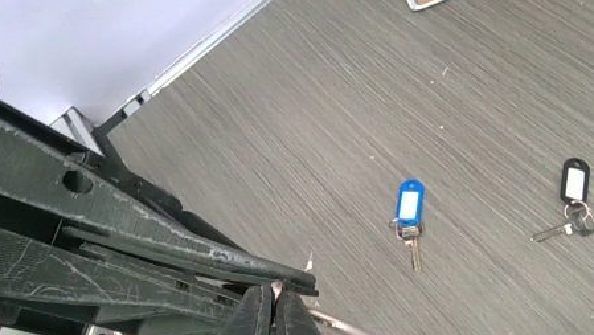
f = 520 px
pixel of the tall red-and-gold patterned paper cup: no tall red-and-gold patterned paper cup in view
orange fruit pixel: no orange fruit visible
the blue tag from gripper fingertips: 358 millimeters
